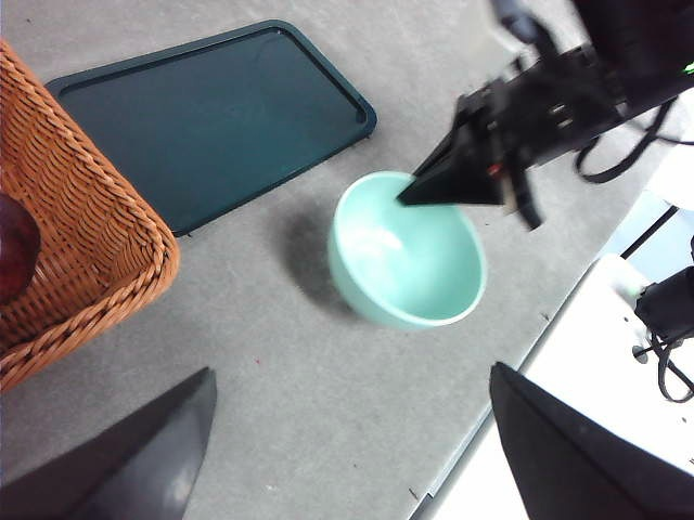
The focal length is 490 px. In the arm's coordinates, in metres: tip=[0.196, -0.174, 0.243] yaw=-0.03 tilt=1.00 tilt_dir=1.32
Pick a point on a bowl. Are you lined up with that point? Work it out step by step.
Bowl: pixel (406, 254)
Going straight down, the gripper lands at: (242, 512)
Error right in the picture ≈ 0.109 m
Error up in the picture ≈ 0.194 m
Picture right, in the arm's axes = (cos(yaw), sin(yaw)) = (cos(-0.03), sin(-0.03)) = (1.000, -0.030)
Picture up, in the arm's axes = (-sin(yaw), cos(yaw)) = (0.030, 1.000)
Move = error right × picture right + error up × picture up = 0.109 × (1.000, -0.030) + 0.194 × (0.030, 1.000) = (0.115, 0.191) m
New position = tip + move = (0.196, -0.174) + (0.115, 0.191) = (0.311, 0.017) m
Distance to move = √(0.115² + 0.191²) = 0.223 m
Lined up (within 0.02 m)? 0.223 ≥ 0.02, so no
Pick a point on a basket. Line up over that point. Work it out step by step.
Basket: pixel (98, 249)
Going straight down, the gripper lands at: (242, 512)
Error right in the picture ≈ -0.115 m
Error up in the picture ≈ 0.145 m
Picture right, in the arm's axes = (cos(yaw), sin(yaw)) = (cos(-0.03), sin(-0.03)) = (1.000, -0.030)
Picture up, in the arm's axes = (-sin(yaw), cos(yaw)) = (0.030, 1.000)
Move = error right × picture right + error up × picture up = -0.115 × (1.000, -0.030) + 0.145 × (0.030, 1.000) = (-0.111, 0.148) m
New position = tip + move = (0.196, -0.174) + (-0.111, 0.148) = (0.085, -0.026) m
Distance to move = √((-0.111)² + 0.148²) = 0.185 m
Already lined up (within 0.02 m)? 0.185 ≥ 0.02, so no
